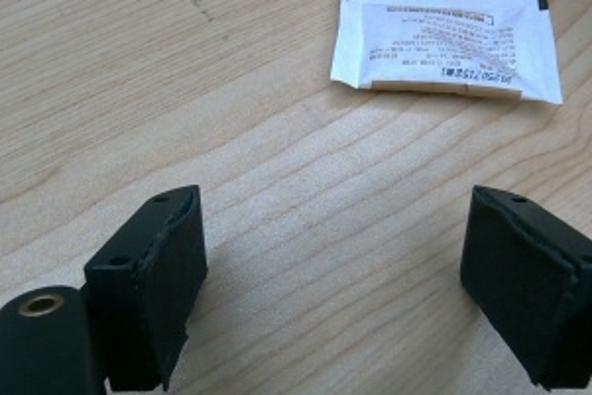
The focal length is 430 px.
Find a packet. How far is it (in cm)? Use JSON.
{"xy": [423, 44], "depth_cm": 12.9}
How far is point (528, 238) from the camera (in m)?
0.069
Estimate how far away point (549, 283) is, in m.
0.063
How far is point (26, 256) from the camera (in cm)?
10.4
